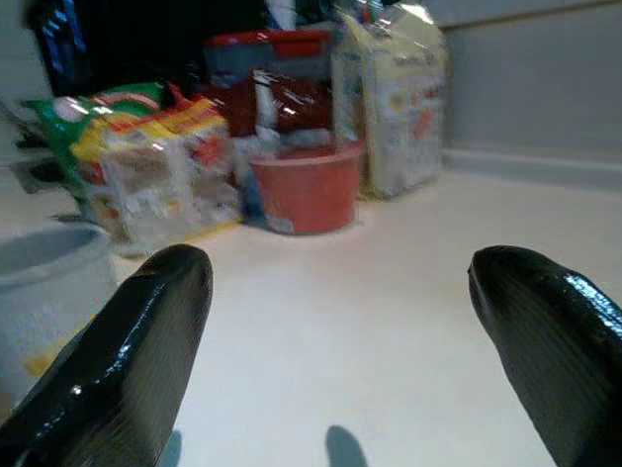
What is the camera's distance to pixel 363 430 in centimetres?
18.7

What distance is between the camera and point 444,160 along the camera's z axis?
0.58 metres

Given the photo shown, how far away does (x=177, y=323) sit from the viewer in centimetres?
7.8

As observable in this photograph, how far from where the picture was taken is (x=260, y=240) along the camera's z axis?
424 millimetres

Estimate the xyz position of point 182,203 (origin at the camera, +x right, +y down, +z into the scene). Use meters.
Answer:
(-0.134, -0.032, 0.419)

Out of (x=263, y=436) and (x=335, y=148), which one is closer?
(x=263, y=436)

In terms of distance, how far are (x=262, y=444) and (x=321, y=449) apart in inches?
1.09

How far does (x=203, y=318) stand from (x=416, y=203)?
1.391ft

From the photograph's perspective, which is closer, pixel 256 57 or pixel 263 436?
pixel 263 436

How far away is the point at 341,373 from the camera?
0.738 feet

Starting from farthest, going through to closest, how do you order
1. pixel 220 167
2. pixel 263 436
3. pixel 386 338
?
pixel 220 167, pixel 386 338, pixel 263 436

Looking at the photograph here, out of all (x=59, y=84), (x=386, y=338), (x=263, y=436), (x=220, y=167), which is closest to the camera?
(x=263, y=436)

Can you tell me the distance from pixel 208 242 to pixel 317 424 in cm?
27.5

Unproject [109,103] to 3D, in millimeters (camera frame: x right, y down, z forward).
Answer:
(-229, -147, 453)

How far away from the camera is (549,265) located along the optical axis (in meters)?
0.08

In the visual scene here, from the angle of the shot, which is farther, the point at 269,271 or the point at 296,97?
the point at 296,97

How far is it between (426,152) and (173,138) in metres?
0.32

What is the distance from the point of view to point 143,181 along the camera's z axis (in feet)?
1.27

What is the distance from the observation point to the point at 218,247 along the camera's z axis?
417mm

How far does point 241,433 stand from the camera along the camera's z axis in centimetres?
19.3

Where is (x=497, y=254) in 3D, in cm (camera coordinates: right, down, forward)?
(4.2, 0.5, 9.0)

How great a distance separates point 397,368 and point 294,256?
176 mm

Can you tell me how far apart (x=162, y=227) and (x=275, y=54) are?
0.28 meters
